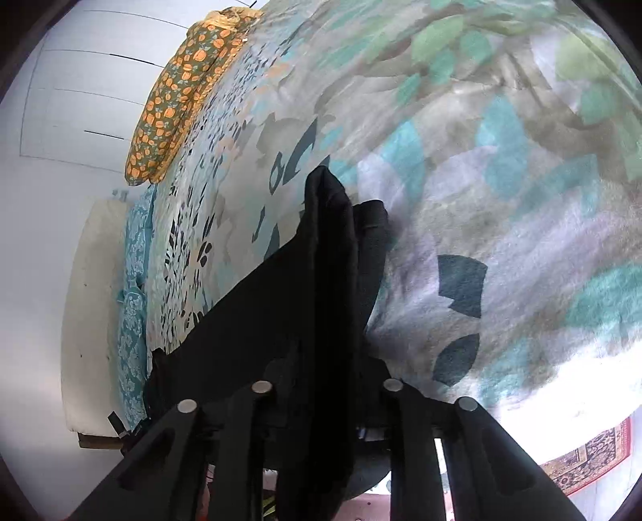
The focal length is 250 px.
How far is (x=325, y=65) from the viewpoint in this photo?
0.178 metres

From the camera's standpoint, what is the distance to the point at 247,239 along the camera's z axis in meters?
0.216

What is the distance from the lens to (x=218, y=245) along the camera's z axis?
0.273m

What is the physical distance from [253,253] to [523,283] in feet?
0.623

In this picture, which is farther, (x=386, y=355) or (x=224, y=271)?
(x=224, y=271)

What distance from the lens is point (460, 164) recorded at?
8.6 centimetres

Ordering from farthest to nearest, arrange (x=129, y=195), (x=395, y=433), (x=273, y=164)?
(x=129, y=195), (x=273, y=164), (x=395, y=433)

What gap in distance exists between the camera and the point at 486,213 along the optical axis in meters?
0.077

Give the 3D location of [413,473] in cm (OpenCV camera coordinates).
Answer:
(2.1, 4.8, 4.2)

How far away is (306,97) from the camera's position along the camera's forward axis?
19.0cm

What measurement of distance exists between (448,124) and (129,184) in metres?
1.373

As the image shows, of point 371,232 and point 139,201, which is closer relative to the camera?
point 371,232

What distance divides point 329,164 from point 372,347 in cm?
11.5

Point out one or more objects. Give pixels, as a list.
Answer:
- pants (329, 249)
- patterned rug (590, 457)

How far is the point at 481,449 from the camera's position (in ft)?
0.145

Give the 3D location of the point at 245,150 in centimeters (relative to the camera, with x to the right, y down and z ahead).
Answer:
(-10.1, -15.9, 27.5)

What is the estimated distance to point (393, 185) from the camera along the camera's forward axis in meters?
0.113
